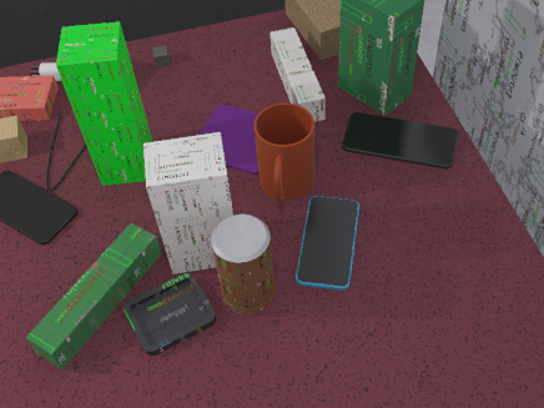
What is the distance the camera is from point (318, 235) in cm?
90.4

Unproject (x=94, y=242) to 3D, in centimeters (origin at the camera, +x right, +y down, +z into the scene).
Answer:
(-23.6, 5.1, 92.6)

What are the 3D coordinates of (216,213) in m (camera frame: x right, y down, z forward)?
(-0.064, 0.012, 0.806)

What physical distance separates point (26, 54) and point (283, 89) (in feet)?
2.283

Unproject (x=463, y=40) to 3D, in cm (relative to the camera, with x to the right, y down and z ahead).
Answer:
(35.2, -30.1, 127.8)

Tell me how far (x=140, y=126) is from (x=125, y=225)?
0.134 metres

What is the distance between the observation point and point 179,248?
33.36 inches

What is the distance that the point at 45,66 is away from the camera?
1109mm

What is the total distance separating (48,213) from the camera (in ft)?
3.118

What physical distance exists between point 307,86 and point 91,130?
32.1 centimetres

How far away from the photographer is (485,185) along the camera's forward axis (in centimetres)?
95.2

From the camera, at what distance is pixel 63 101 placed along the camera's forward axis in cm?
110.0

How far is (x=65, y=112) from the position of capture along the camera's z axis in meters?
1.084

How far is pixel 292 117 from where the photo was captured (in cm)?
93.2

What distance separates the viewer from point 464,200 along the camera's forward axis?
938 mm
